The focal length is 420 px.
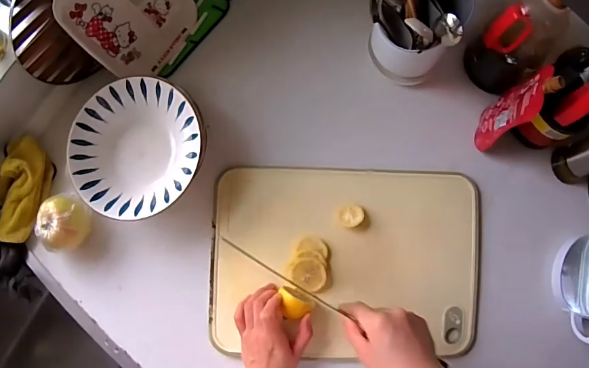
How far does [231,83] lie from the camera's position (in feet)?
2.12

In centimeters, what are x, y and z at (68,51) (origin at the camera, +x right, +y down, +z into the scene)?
(-34.5, -20.7, 55.1)

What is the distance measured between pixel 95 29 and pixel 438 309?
64.9 centimetres

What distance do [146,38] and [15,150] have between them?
278 millimetres

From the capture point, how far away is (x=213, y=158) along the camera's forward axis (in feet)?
1.99

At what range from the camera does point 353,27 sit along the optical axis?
0.67m

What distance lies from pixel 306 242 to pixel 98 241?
32.2 cm

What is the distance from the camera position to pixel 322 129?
0.62 meters

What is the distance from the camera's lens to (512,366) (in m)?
0.56

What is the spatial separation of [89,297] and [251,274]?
0.888ft

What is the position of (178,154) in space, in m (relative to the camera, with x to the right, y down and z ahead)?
(-0.162, -0.042, 0.567)

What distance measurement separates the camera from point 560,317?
1.771 ft

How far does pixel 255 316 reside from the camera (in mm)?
515

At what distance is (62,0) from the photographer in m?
0.46

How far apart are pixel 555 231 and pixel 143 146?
652 mm

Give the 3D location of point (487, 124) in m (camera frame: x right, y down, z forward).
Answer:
(0.292, -0.091, 0.581)

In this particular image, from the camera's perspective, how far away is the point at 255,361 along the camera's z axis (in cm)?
52.0
